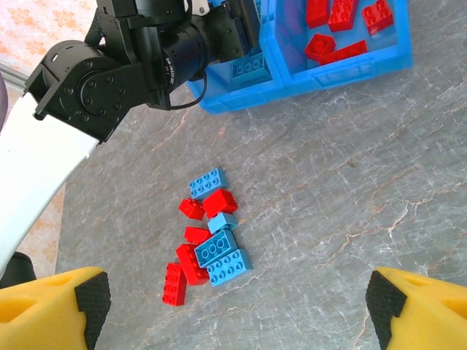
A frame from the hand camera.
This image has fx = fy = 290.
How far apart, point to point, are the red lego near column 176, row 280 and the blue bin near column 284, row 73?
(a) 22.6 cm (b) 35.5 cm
b
